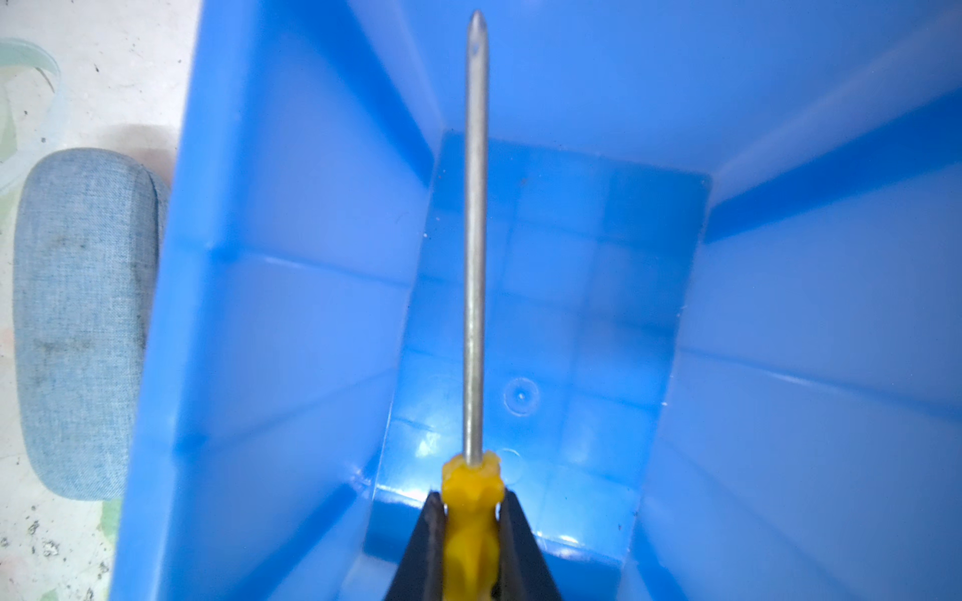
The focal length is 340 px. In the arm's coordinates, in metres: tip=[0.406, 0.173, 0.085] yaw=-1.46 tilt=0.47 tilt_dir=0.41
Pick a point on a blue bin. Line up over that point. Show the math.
Blue bin: pixel (723, 395)
Where the gripper would land: (468, 506)
Gap right in the picture ~ 0.084 m
Gap up in the picture ~ 0.023 m
Picture right, in the arm's axes = (cos(yaw), sin(yaw)) = (cos(-1.46), sin(-1.46)) = (0.111, -0.994)
Picture up, in the arm's axes = (-sin(yaw), cos(yaw)) = (0.994, 0.111)
Move = gap right * picture right + gap up * picture up = 0.084 * (0.111, -0.994) + 0.023 * (0.994, 0.111) = (0.032, -0.081) m
Goal = tip + move = (0.406, 0.173) + (0.032, -0.081) = (0.438, 0.092) m
Length of the move = sqrt(0.032**2 + (-0.081)**2) = 0.087 m
Already lined up (within 0.02 m)? 0.087 >= 0.02, so no
